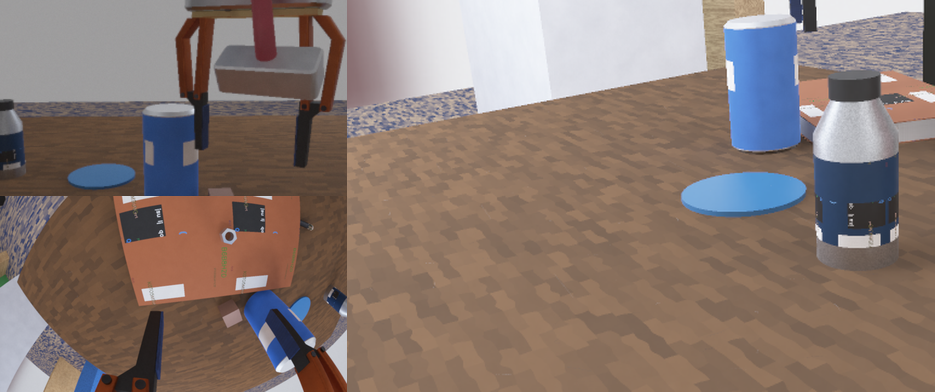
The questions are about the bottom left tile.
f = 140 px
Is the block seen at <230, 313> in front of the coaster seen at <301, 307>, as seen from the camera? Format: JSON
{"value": true}
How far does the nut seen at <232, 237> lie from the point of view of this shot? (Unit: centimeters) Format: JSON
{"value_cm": 13.2}
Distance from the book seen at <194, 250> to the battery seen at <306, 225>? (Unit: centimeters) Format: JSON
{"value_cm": 19.9}
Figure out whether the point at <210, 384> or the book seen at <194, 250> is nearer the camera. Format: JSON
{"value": "book seen at <194, 250>"}
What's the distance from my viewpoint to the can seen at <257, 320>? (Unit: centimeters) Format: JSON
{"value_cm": 16.8}
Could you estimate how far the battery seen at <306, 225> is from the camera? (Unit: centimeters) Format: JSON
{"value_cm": 12.4}
